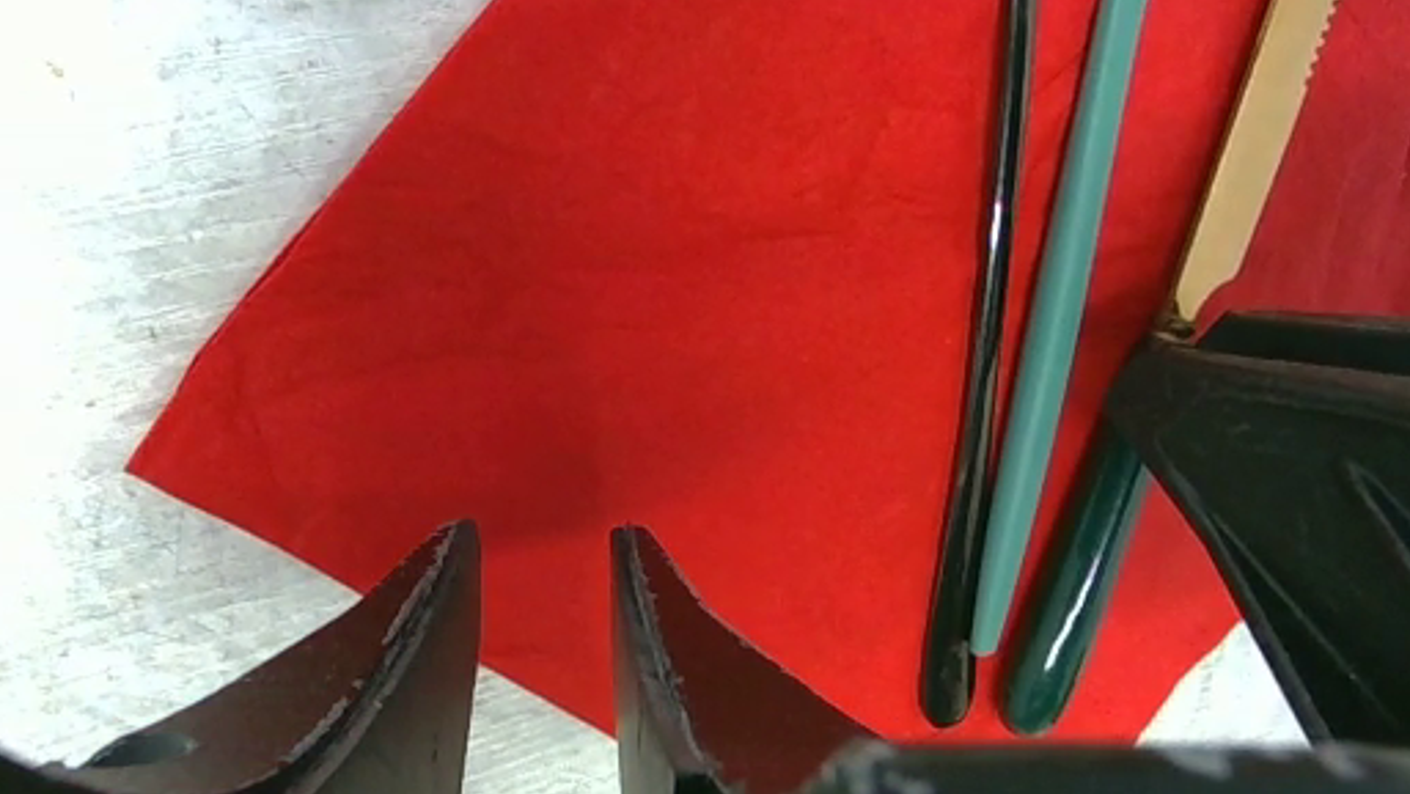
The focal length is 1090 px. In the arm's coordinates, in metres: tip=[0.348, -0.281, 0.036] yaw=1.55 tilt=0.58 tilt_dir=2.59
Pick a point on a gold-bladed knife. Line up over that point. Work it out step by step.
Gold-bladed knife: at (1279, 56)
Where the gripper would land: (518, 492)
Error right in the picture ~ 0.125 m
Error up in the picture ~ 0.062 m
Picture right, in the arm's axes = (cos(yaw), sin(yaw)) = (cos(1.55), sin(1.55)) = (0.021, 1.000)
Picture up, in the arm's axes = (-sin(yaw), cos(yaw)) = (-1.000, 0.021)
Move = error right * picture right + error up * picture up = 0.125 * (0.021, 1.000) + 0.062 * (-1.000, 0.021) = (-0.059, 0.126) m
Target = tip + move = (0.348, -0.281) + (-0.059, 0.126) = (0.289, -0.155) m
Length of the move = sqrt((-0.059)**2 + 0.126**2) = 0.139 m
Lined up before moving (within 0.02 m)? 0.139 >= 0.02, so no
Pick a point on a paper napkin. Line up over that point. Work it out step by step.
Paper napkin: at (729, 245)
Where the gripper would land: (518, 492)
Error right in the picture ~ 0.032 m
Error up in the picture ~ 0.037 m
Picture right, in the arm's axes = (cos(yaw), sin(yaw)) = (cos(1.55), sin(1.55)) = (0.021, 1.000)
Picture up, in the arm's axes = (-sin(yaw), cos(yaw)) = (-1.000, 0.021)
Move = error right * picture right + error up * picture up = 0.032 * (0.021, 1.000) + 0.037 * (-1.000, 0.021) = (-0.036, 0.033) m
Target = tip + move = (0.348, -0.281) + (-0.036, 0.033) = (0.312, -0.248) m
Length of the move = sqrt((-0.036)**2 + 0.033**2) = 0.049 m
Lined up before moving (within 0.02 m)? 0.049 >= 0.02, so no
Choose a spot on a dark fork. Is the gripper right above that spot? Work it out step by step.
Dark fork: at (996, 245)
Where the gripper would land: (518, 492)
Error right in the picture ~ 0.077 m
Error up in the picture ~ 0.034 m
Picture right, in the arm's axes = (cos(yaw), sin(yaw)) = (cos(1.55), sin(1.55)) = (0.021, 1.000)
Picture up, in the arm's axes = (-sin(yaw), cos(yaw)) = (-1.000, 0.021)
Move = error right * picture right + error up * picture up = 0.077 * (0.021, 1.000) + 0.034 * (-1.000, 0.021) = (-0.032, 0.078) m
Target = tip + move = (0.348, -0.281) + (-0.032, 0.078) = (0.316, -0.203) m
Length of the move = sqrt((-0.032)**2 + 0.078**2) = 0.084 m
Lined up (within 0.02 m)? 0.084 >= 0.02, so no
